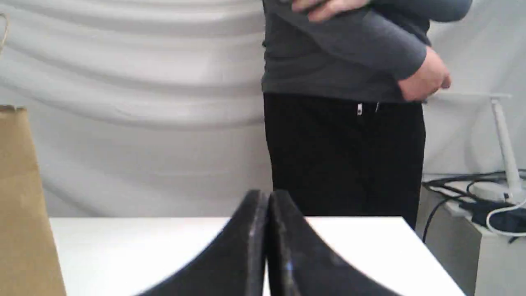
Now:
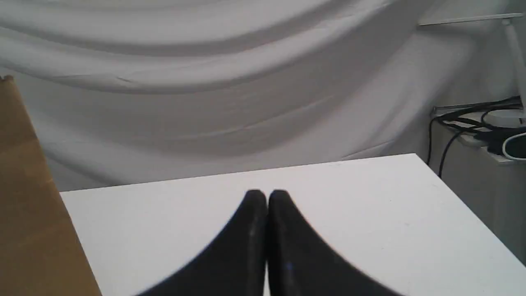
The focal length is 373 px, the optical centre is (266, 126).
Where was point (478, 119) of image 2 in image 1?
[464, 188]
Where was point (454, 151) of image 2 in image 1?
[439, 218]
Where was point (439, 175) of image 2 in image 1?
[424, 241]
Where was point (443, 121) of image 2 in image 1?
[429, 187]
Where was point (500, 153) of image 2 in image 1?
[484, 224]
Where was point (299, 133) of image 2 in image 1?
hidden
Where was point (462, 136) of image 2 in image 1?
[447, 204]
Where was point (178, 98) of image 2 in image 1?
[173, 136]
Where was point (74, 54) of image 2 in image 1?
[78, 81]
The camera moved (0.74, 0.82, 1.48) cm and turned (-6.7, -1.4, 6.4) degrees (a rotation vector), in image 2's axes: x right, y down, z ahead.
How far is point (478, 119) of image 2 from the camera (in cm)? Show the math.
In image 1: (464, 188)
Lens distortion: small
With the camera's turn undone = (464, 188) rotated by (6.7, 1.4, -6.4) degrees = (477, 122)
Disparity in y = 122 - 119 = 3 px, too small to triangulate
Depth by eye ≈ 116.4 cm
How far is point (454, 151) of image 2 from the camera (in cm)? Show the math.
In image 1: (439, 218)
Lens distortion: small
With the camera's turn undone = (439, 218) rotated by (6.7, 1.4, -6.4) degrees = (454, 154)
Disparity in y = 154 - 151 = 3 px, too small to triangulate
Depth by eye ≈ 112.9 cm
